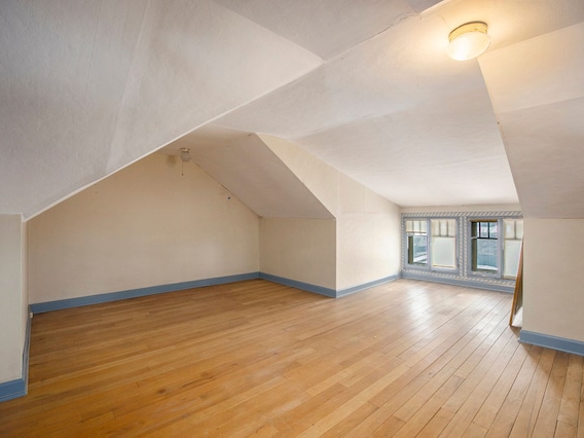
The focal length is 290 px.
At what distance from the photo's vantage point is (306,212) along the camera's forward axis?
5.24m

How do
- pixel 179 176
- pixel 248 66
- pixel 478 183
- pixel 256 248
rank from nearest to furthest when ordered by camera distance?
pixel 248 66
pixel 478 183
pixel 179 176
pixel 256 248

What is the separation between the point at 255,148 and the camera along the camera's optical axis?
13.3 feet

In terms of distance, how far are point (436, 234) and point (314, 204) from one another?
10.2 ft

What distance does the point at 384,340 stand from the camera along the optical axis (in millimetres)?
3312

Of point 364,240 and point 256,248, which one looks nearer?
point 364,240

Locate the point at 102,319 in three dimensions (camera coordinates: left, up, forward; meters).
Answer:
(2.57, -1.36, 3.92)

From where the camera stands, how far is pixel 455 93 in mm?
2452

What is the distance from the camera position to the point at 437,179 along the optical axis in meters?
4.49

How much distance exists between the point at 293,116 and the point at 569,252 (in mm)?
3207

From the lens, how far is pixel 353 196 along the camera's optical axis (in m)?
5.23

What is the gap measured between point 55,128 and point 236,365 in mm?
2364

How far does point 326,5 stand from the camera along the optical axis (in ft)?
4.26

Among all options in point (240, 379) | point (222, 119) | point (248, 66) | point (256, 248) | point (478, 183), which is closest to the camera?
point (248, 66)

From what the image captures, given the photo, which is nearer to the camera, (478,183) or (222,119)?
(222,119)

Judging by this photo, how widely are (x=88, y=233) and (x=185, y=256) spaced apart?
1589mm

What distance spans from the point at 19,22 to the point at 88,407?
244 centimetres

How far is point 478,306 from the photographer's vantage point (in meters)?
4.51

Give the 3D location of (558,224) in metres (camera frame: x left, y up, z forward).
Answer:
(-2.81, -0.06, 3.09)

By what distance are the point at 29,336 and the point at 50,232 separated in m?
1.61

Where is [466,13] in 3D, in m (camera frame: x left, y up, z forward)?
(-0.93, 1.09, 1.55)

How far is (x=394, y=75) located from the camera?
7.28 ft

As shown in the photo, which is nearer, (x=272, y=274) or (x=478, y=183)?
(x=478, y=183)
